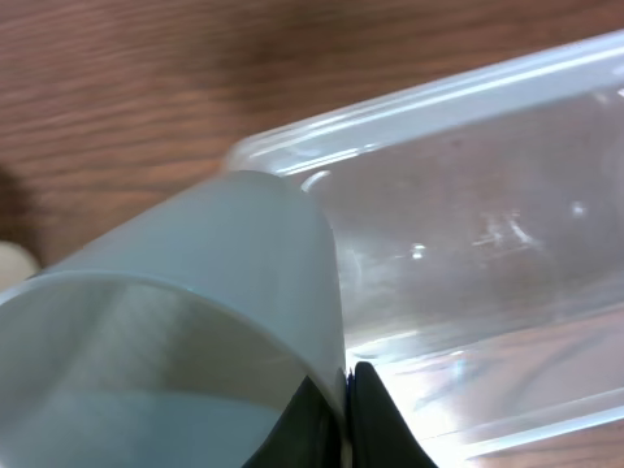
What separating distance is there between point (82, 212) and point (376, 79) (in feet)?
0.750

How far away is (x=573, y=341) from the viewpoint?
30.0cm

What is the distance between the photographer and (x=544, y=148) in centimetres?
28.9

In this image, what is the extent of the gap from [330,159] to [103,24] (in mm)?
182

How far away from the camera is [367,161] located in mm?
295

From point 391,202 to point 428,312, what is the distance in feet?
0.279

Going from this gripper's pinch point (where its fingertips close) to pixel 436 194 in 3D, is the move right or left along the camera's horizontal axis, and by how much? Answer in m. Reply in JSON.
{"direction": "right", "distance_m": 0.084}

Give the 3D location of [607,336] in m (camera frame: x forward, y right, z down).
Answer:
(0.299, 0.219, 0.076)

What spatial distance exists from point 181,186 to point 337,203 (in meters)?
0.111

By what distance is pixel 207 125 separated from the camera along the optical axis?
0.984ft

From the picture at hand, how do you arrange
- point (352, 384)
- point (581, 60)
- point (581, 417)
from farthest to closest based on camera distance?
point (581, 417), point (581, 60), point (352, 384)

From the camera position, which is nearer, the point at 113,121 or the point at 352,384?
the point at 352,384

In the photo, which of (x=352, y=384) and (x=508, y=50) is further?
(x=508, y=50)

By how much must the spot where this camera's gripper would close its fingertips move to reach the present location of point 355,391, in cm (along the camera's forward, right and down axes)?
(-1.9, 0.3, -0.5)

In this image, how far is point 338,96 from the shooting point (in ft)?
0.961

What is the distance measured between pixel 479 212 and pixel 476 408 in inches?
5.80

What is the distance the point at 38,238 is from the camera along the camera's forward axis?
313 millimetres

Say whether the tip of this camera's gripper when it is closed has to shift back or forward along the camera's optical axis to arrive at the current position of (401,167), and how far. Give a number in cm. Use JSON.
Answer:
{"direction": "forward", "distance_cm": 19.9}

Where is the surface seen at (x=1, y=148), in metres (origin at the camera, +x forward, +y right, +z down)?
(0.309, -0.219, -0.060)

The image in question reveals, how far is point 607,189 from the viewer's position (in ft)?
0.948

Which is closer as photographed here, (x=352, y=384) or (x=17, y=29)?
(x=352, y=384)

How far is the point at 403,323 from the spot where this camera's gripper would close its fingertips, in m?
0.221

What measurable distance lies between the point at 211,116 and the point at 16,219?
0.523 ft

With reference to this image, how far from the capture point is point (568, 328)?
299 millimetres

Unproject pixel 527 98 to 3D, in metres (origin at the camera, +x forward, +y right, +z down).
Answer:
(0.286, 0.151, -0.095)

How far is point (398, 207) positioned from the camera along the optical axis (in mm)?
297

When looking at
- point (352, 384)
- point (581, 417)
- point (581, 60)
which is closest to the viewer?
point (352, 384)
